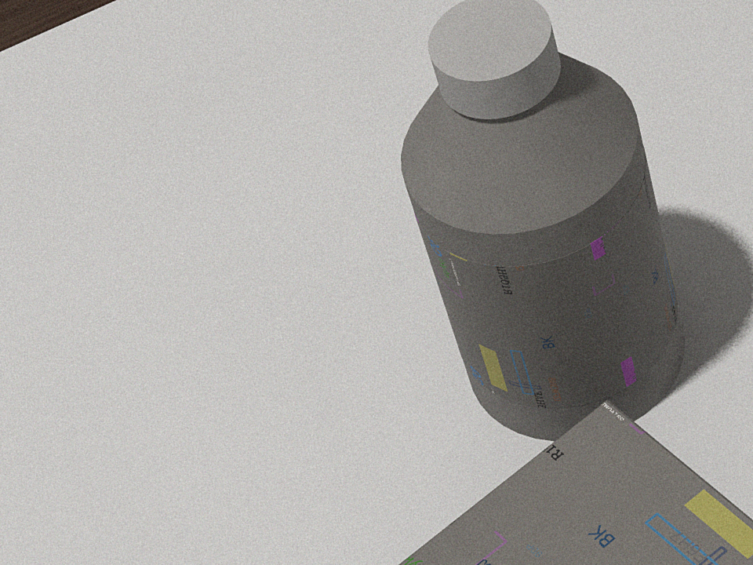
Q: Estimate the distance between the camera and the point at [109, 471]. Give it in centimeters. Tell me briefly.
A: About 68.9 centimeters.
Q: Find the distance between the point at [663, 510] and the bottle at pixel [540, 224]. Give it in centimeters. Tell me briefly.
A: Estimated: 7.7 centimeters.
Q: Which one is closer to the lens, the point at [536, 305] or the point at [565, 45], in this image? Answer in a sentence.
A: The point at [536, 305] is nearer.
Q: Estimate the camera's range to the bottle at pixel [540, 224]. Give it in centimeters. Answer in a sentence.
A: The depth is 59.5 centimeters.
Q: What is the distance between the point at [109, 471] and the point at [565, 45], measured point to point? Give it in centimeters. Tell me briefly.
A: 19.5 centimeters
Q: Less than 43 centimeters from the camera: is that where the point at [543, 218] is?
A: no
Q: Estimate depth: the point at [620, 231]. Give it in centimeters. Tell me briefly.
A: Approximately 61.0 centimeters.
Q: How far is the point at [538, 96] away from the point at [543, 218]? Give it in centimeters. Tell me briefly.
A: About 3.0 centimeters.
